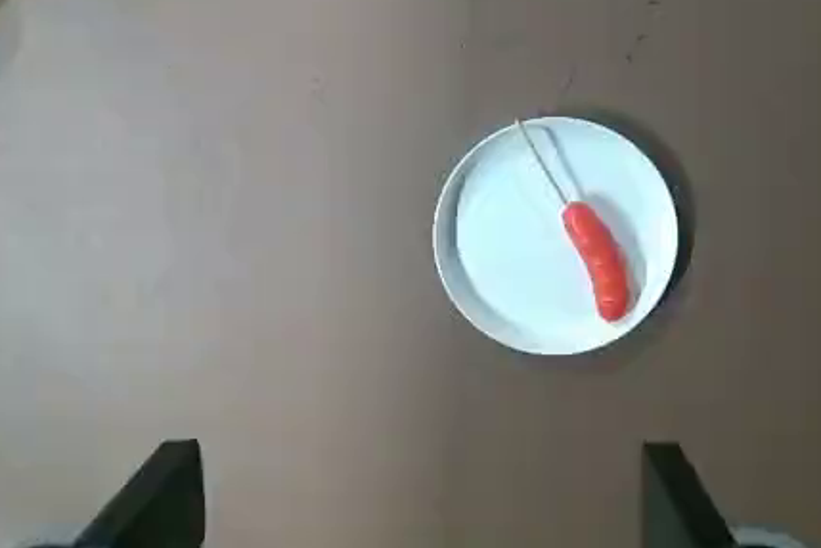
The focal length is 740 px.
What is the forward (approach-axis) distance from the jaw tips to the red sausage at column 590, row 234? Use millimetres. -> It's 390 mm.
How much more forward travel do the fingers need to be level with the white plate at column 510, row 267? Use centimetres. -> The white plate at column 510, row 267 is 41.9 cm ahead.
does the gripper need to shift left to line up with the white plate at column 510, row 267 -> No
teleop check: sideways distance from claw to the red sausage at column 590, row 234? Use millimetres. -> That's 97 mm right.
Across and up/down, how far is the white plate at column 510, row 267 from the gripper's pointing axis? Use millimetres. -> You'd move 40 mm right and 55 mm down.
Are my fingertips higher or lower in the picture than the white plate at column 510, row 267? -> The fingertips are lower in the picture.
